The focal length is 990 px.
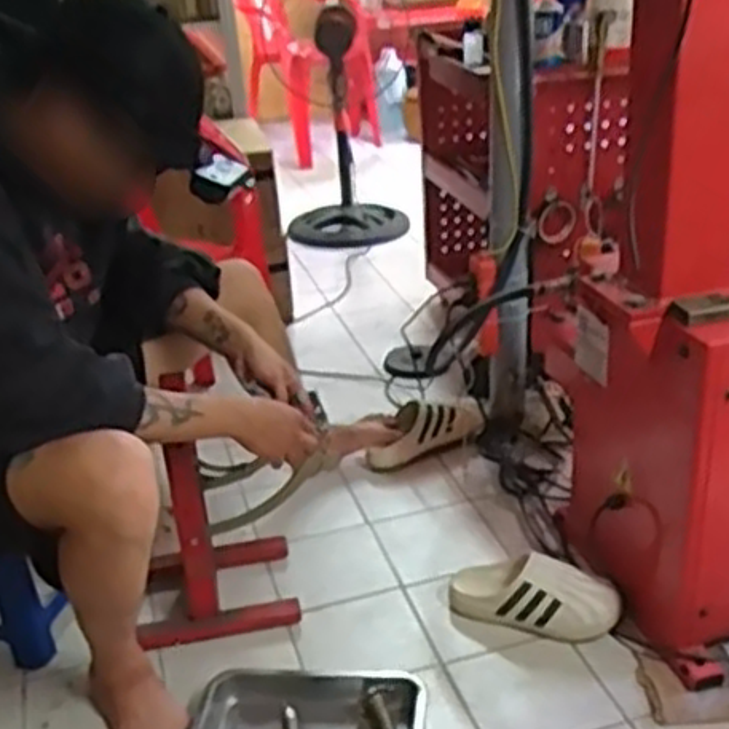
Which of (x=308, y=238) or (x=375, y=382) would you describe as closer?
(x=375, y=382)

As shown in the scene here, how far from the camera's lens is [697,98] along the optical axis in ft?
3.69

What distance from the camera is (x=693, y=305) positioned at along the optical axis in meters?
1.20

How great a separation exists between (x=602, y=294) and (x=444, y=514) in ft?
1.95

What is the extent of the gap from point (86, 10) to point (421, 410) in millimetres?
994

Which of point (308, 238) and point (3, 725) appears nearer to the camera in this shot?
point (3, 725)

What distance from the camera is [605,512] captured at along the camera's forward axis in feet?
4.73

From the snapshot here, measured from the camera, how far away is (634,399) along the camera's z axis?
136.4 centimetres

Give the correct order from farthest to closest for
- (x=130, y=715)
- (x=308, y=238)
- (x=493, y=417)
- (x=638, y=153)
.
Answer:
1. (x=308, y=238)
2. (x=493, y=417)
3. (x=130, y=715)
4. (x=638, y=153)

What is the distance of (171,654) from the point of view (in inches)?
57.73

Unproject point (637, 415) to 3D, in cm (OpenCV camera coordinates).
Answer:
(38.4, 7.2, 136.7)

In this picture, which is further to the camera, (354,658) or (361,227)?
(361,227)

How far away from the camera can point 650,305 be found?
1226mm

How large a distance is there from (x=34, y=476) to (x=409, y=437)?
0.90 m

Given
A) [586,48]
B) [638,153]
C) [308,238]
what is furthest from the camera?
[308,238]

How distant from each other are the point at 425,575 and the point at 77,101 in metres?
0.87

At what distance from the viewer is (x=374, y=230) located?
2923 mm

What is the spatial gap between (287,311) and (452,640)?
1205mm

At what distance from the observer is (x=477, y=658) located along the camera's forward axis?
1.44 metres

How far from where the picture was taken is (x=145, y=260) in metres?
1.39

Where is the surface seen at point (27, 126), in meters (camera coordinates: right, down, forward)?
(-0.373, -0.262, 1.142)

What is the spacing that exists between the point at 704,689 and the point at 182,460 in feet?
2.58

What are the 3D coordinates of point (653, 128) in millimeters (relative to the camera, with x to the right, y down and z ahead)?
(333, -271, 1139)
